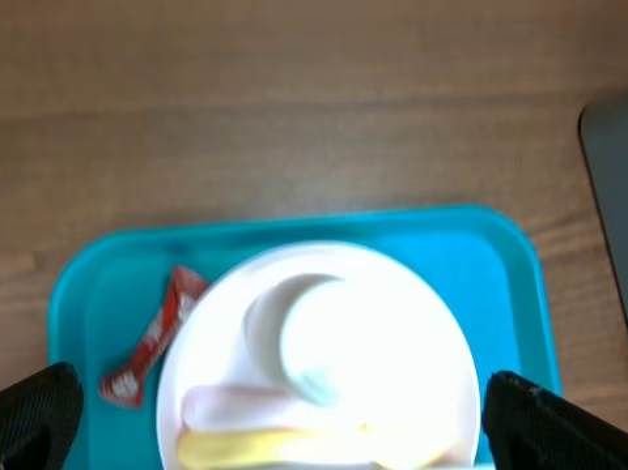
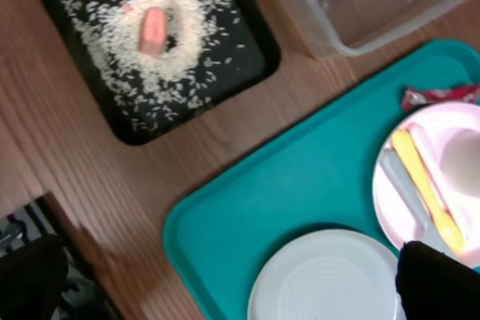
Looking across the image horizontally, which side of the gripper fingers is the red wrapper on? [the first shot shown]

left

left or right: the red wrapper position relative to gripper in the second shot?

right

